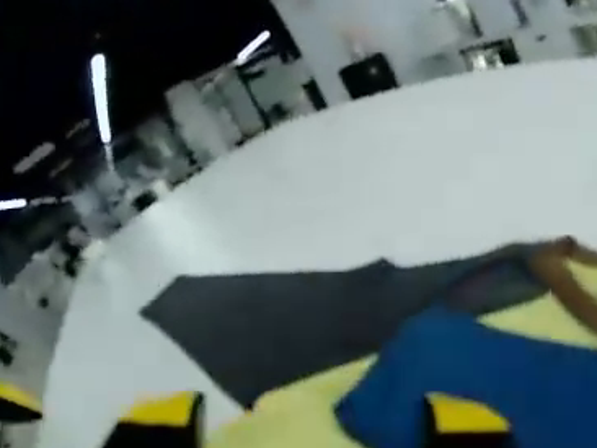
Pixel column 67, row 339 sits 48.1 cm from the camera.
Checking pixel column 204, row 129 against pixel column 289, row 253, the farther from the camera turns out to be pixel column 204, row 129.
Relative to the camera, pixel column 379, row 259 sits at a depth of 26.5 cm.
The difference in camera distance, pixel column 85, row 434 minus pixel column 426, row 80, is -223.3 cm.
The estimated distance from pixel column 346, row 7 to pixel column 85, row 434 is 288.8 cm.
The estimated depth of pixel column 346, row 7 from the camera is 230.6 cm.
